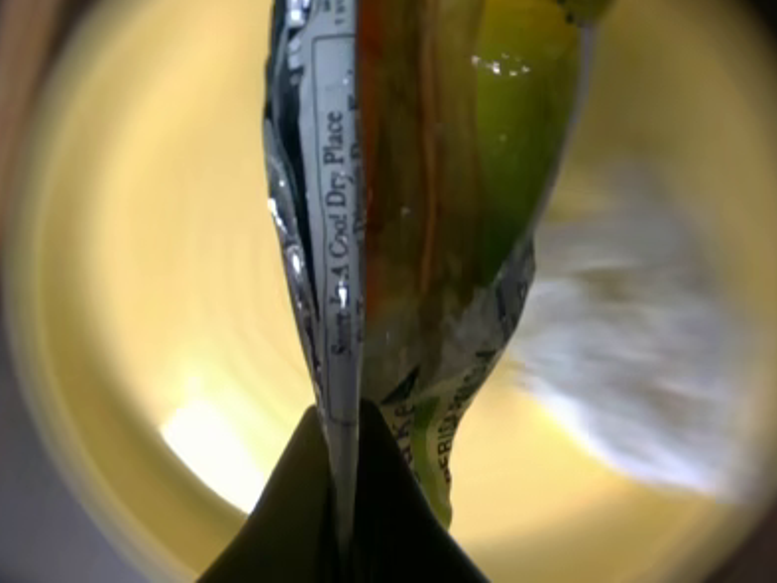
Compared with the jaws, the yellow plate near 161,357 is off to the left.
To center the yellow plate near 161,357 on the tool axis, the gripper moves 4.6 cm left and 3.5 cm down.
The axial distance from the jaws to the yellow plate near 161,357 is 7.2 cm.
